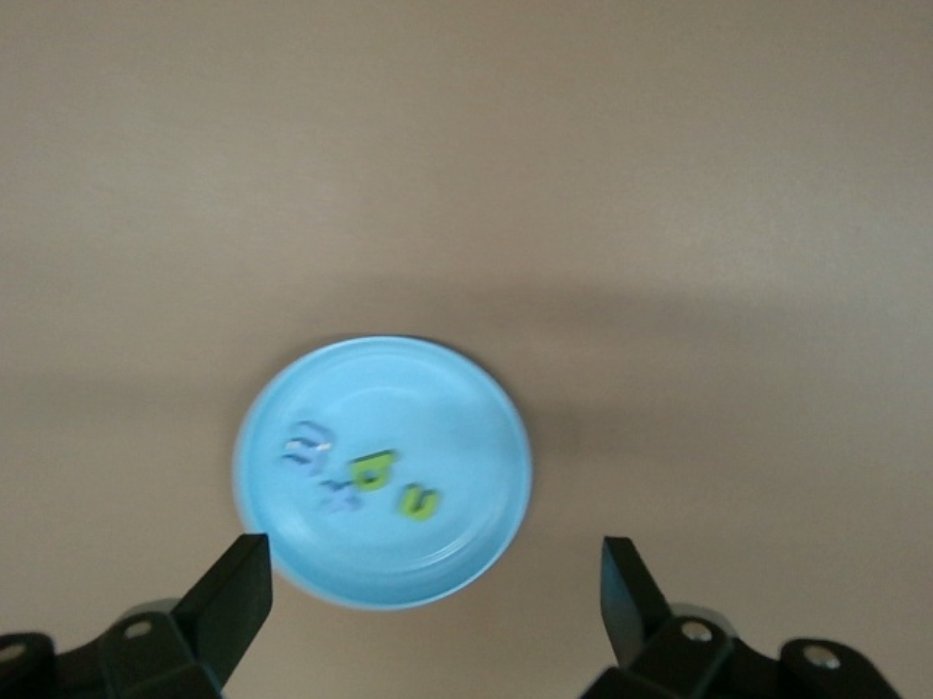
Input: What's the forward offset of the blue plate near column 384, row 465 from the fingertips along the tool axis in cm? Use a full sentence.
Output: In the pointing direction, the distance still to close between the jaws and the blue plate is 23.3 centimetres.
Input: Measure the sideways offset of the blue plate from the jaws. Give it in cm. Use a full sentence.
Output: Compared with the fingertips, the blue plate sits off to the side by 5.2 centimetres left.
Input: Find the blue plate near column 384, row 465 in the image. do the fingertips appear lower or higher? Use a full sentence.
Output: The fingertips are lower in the image.
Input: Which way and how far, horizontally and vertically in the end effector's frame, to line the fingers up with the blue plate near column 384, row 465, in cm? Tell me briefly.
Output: Go 5.2 centimetres left and 3.6 centimetres down.
